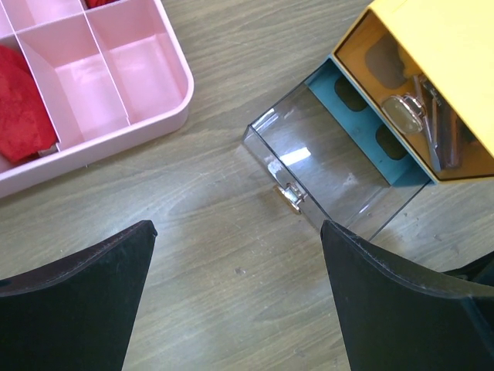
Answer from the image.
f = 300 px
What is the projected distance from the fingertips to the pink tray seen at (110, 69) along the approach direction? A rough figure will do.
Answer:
About 18 cm.
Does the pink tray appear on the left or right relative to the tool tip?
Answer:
Left.
